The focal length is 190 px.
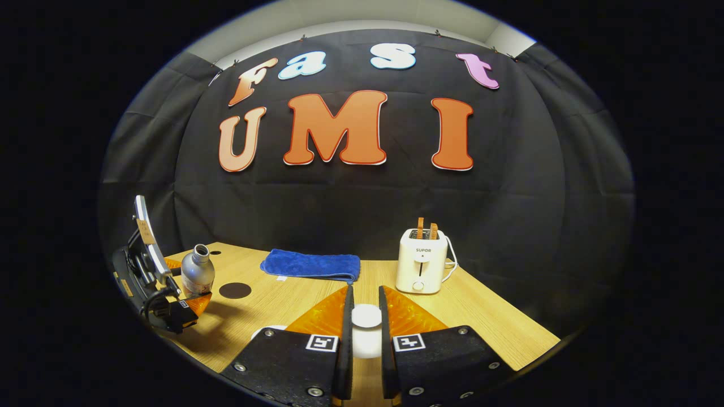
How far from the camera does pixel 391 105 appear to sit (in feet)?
1.737

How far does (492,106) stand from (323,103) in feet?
2.179

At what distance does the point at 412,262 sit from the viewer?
0.406 metres

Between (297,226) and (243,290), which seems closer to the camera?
(243,290)

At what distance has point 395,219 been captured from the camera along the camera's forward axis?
2.020ft

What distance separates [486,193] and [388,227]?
0.388 meters

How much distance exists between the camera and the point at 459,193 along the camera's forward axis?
22.16 inches

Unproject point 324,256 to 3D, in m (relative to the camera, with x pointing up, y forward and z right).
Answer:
(-0.206, 0.645, -0.144)

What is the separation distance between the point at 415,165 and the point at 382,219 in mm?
237

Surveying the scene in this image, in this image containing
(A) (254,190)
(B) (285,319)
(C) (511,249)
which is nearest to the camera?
(B) (285,319)

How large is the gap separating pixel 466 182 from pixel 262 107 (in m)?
0.876

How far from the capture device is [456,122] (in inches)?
19.86

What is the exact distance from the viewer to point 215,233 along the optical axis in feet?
2.268

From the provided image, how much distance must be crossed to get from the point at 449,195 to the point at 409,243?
0.924 feet

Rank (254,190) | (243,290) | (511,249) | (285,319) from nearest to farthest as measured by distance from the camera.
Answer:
1. (285,319)
2. (243,290)
3. (511,249)
4. (254,190)

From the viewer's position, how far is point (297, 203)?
63.6cm

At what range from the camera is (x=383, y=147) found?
1.855ft

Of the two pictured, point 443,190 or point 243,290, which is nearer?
point 243,290

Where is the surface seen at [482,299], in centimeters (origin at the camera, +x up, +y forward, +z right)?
(-26.2, 32.5, 30.2)

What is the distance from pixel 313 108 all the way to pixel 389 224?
1.834ft

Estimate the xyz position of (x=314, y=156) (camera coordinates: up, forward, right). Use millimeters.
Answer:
(205, 595, -170)

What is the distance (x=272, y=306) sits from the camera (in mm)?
334
